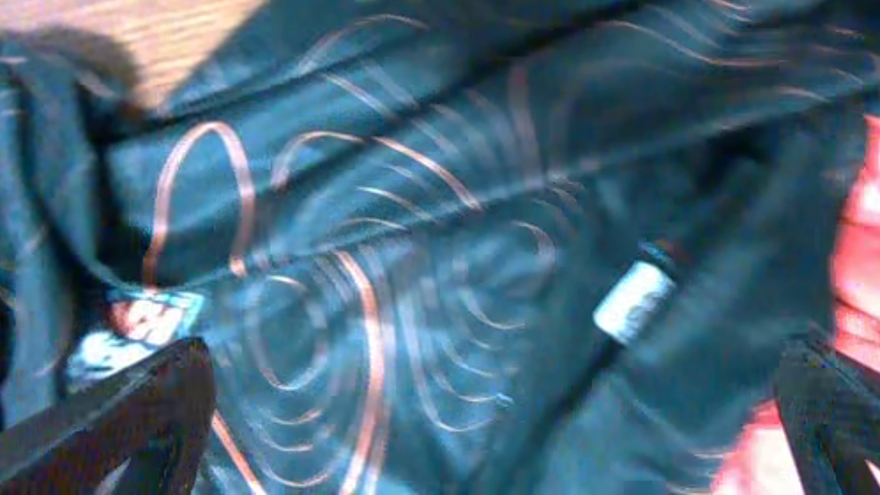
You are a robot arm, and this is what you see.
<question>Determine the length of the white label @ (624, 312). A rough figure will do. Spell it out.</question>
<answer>Four centimetres.</answer>
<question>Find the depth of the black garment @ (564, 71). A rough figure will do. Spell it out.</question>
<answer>Twenty-seven centimetres.</answer>
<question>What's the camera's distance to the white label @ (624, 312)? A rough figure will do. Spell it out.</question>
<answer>Twenty-six centimetres.</answer>
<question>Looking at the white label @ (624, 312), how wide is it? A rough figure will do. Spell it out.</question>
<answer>Two centimetres.</answer>
